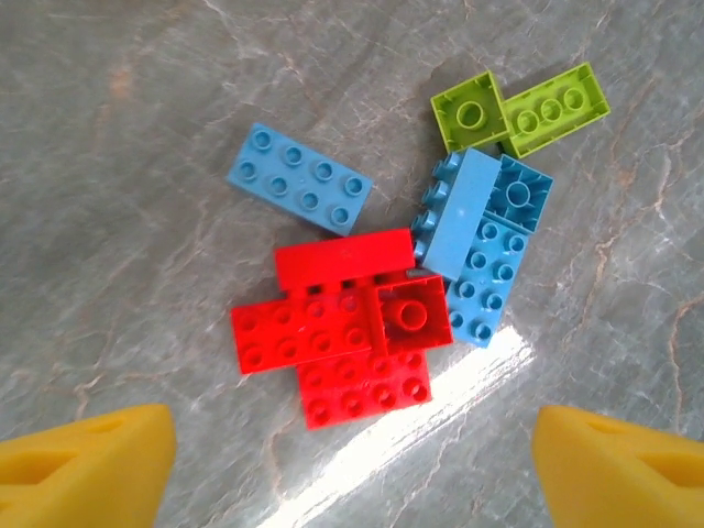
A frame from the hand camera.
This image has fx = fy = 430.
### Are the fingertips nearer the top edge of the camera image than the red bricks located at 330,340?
no

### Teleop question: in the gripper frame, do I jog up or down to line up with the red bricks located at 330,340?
down

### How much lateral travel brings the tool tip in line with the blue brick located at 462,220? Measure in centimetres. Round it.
5 cm right

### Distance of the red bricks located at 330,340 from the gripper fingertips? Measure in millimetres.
~111 mm

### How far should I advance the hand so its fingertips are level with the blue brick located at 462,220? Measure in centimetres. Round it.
~13 cm

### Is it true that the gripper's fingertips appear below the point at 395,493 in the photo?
no

